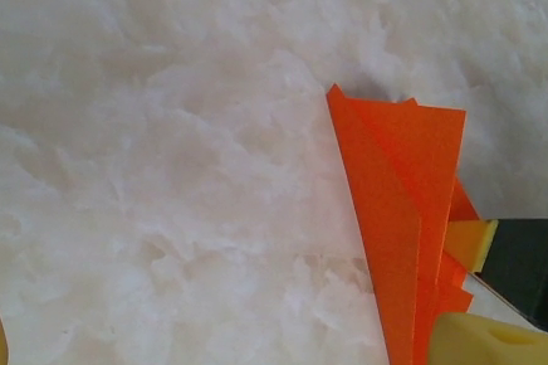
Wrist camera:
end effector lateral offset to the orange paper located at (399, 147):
11 cm right
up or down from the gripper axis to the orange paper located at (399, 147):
down
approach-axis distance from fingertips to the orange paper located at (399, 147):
19 cm
